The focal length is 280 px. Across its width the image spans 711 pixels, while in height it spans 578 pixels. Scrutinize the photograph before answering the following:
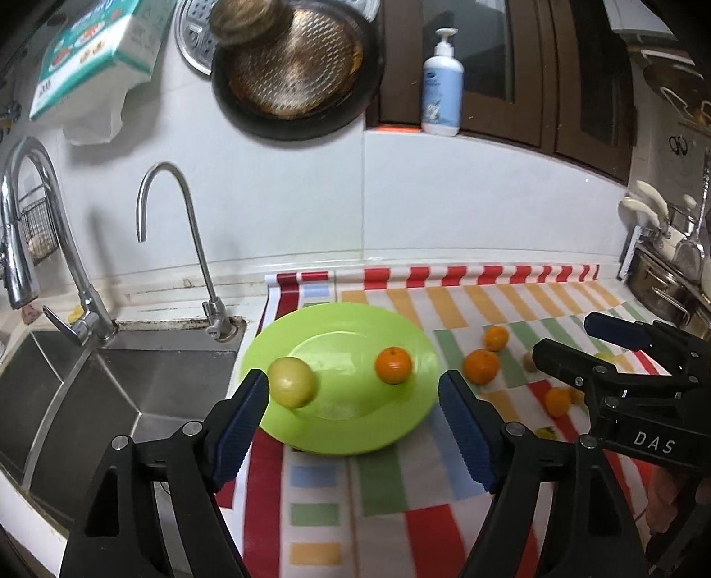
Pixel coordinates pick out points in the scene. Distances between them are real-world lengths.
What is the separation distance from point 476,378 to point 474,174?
307mm

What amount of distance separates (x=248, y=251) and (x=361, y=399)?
29.4cm

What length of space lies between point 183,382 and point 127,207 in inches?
12.43

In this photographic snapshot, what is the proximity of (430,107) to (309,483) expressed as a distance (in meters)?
0.488

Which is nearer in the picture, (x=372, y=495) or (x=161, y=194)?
(x=372, y=495)

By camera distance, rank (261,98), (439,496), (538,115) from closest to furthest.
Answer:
(439,496) < (261,98) < (538,115)

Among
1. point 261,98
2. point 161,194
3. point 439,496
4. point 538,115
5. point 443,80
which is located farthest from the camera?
point 538,115

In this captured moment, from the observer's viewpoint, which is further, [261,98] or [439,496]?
[261,98]

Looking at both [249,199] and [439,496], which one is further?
[249,199]

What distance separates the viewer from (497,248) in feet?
1.510

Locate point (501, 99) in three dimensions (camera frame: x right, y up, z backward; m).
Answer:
(0.272, 0.358, -0.374)

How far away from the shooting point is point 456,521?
6.07 inches

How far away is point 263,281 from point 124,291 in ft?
1.029

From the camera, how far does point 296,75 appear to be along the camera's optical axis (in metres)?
0.254

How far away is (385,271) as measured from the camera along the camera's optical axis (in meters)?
0.431

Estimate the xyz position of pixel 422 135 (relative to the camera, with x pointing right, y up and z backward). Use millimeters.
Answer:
(97, 224, -350)

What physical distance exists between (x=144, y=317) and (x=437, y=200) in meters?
0.548

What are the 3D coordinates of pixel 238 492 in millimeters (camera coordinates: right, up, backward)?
(-102, -175, -176)

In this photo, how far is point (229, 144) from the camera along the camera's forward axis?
32.7 centimetres

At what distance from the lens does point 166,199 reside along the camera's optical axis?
352 mm

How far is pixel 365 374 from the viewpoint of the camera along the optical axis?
296mm

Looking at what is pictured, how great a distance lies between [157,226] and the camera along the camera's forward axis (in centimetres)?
37.2

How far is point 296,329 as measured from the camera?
1.145 ft
